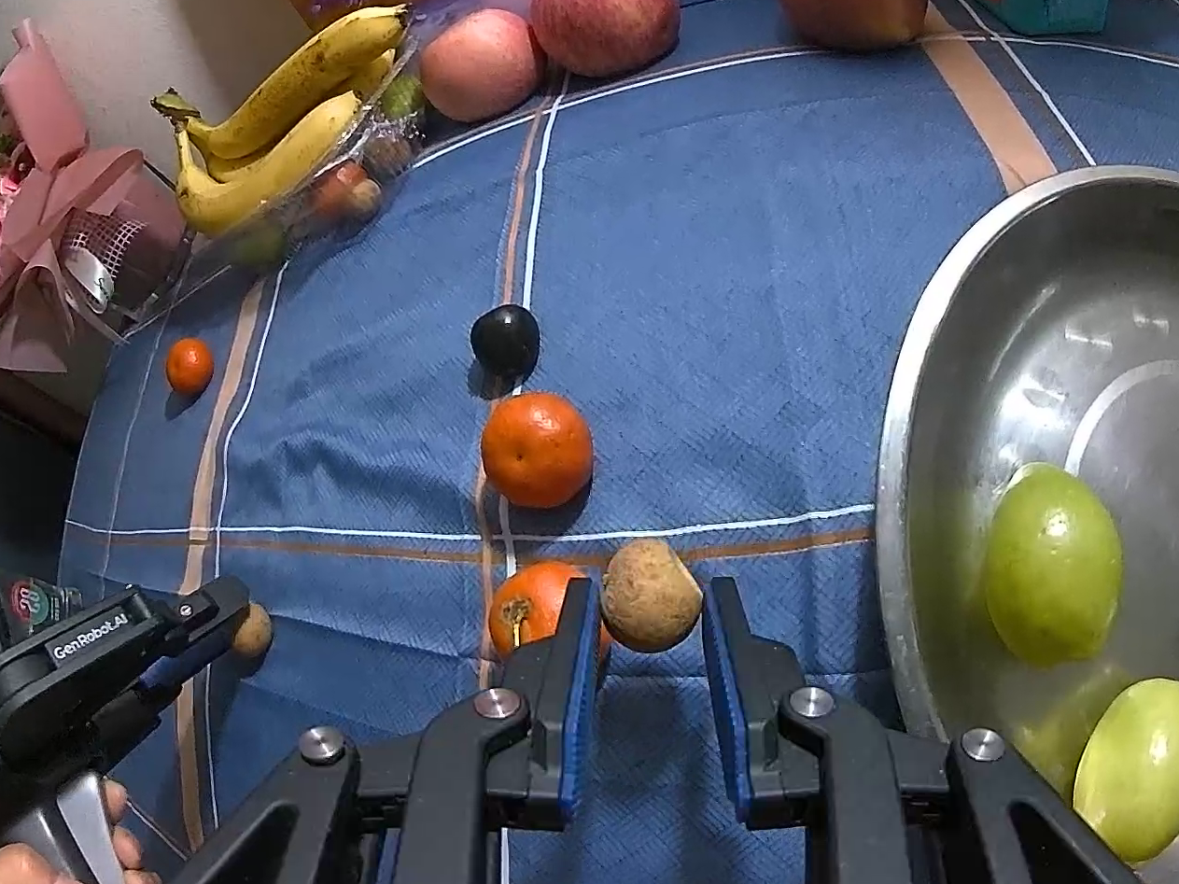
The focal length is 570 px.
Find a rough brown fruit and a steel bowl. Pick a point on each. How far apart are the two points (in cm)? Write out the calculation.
Rough brown fruit: pixel (649, 600), depth ≈ 12.1 cm
Steel bowl: pixel (1126, 327), depth ≈ 14.1 cm
Gap across the image ≈ 17.9 cm
Depth gap = 14.1 − 12.1 = 2.0 cm
Straight-line distance = √(gap across the image² + depth gap²) = √(17.9² + 2.0²) = 18.0 cm
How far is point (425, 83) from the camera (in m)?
0.261
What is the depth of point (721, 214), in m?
0.204
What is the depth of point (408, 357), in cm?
23.6
